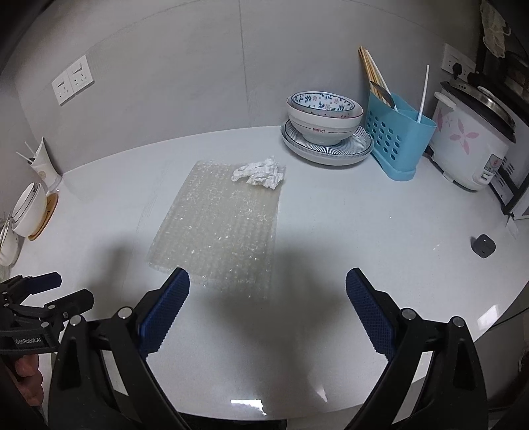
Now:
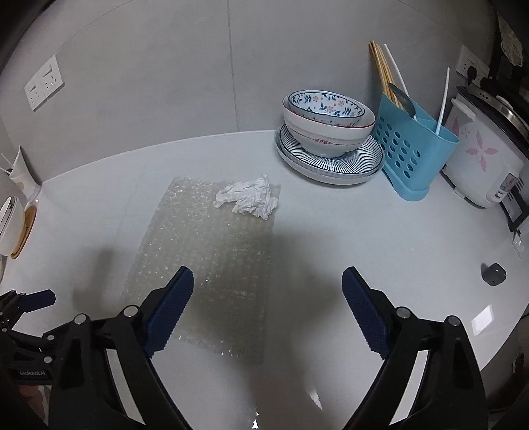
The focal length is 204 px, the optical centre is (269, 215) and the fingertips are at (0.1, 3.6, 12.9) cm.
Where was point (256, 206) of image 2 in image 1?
[266, 177]
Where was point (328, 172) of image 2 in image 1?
[325, 155]
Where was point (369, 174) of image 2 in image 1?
[359, 156]
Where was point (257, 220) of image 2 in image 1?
[266, 190]
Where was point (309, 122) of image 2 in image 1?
[307, 115]
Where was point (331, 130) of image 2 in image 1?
[325, 121]
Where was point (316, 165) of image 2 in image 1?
[315, 150]
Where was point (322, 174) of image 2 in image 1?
[319, 156]
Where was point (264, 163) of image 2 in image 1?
[272, 149]
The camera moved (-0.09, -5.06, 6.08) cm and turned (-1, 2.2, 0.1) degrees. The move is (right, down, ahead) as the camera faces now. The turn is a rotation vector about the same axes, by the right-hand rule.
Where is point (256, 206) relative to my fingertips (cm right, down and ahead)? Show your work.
In image 1: (266, 177)
Lens distortion: small
Corrected for the turn = (266, 177) rotated by (1, -2.2, -0.1) degrees = (258, 173)
Disparity in y = 173 - 206 = -33 px
Pixels from centre = 173 - 215 = -42 px
Depth = (focal length × move down - pixels from centre × move ahead) / disparity = (204 × (-5.06) - (-42) × 6.08) / (-33) = (-1032.24 - (-255.36)) / (-33) = -776.88 / (-33) = 23.5 cm
Right of the camera = (x - centre x) × depth / focal length = (256 - 269) × 23.5 / 204 = -1.5 cm
Down from the camera = (y - centre y) × depth / focal length = (206 - 215) × 23.5 / 204 = -1.0 cm
From the fingertips = (right, down, depth) - fingertips = (-1.5, -1.0, 23.5) - (0.1, 3.6, 12.9) = (-1.6, -4.6, 10.6) cm
Is that point where the fingertips would close? no
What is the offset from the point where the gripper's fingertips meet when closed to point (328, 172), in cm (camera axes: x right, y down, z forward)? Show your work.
In image 1: (325, 155)
Lens distortion: too large to triangulate
Depth by eye ≈ 26.7 cm
Right of the camera ≈ 8.1 cm
Down from the camera ≈ -5.9 cm
From the fingertips = (right, down, depth) - fingertips = (8.1, -5.9, 26.7) - (0.1, 3.6, 12.9) = (8.0, -9.5, 13.8) cm
Is that point where the fingertips would close? no
